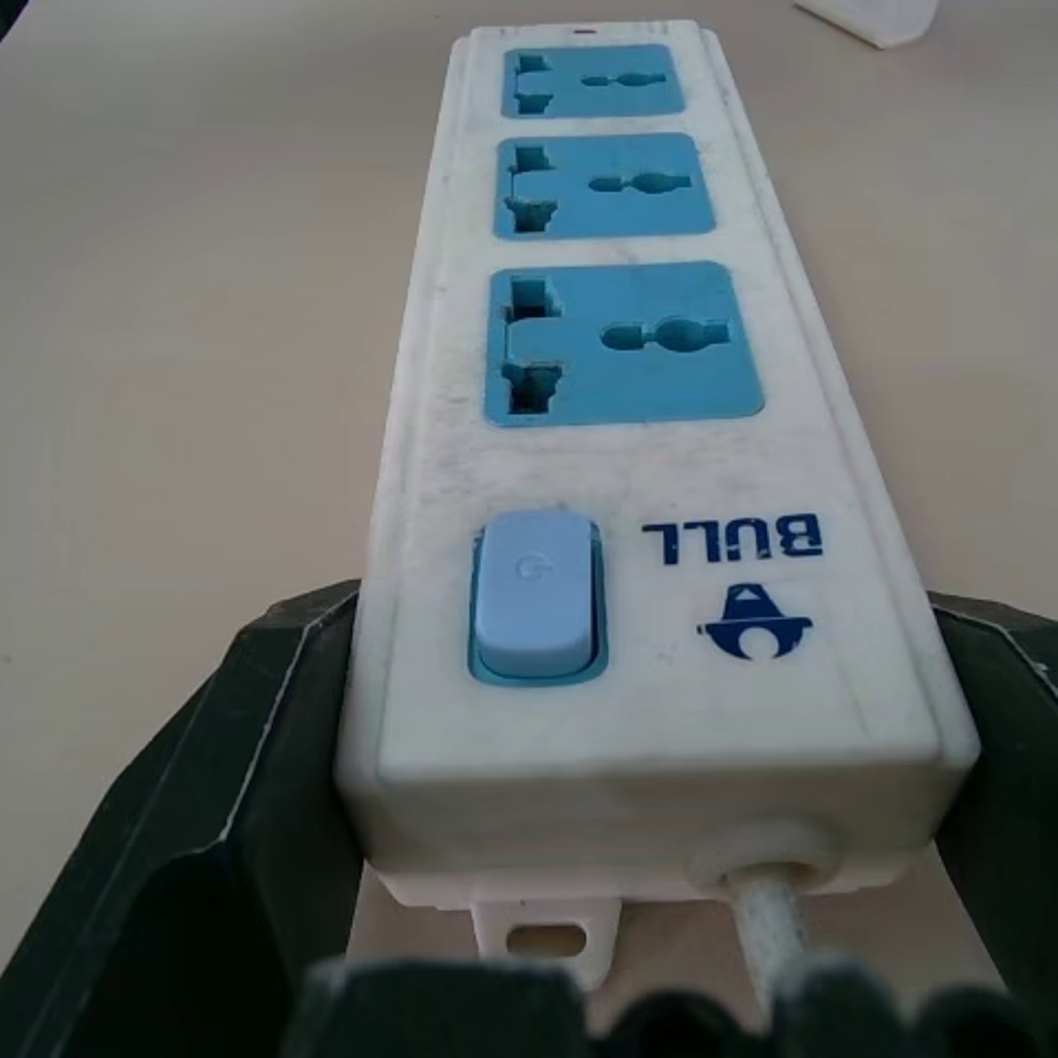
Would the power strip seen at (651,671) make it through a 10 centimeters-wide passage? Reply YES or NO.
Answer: YES.
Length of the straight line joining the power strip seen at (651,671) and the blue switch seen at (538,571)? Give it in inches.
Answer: Just about 0.5 inches.
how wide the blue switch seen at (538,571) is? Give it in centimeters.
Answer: I'd estimate 1.1 centimeters.
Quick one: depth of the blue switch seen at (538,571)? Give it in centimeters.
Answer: Estimated at 8.0 centimeters.
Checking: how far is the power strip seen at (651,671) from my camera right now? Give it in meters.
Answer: It's roughly 0.076 meters from the lens.
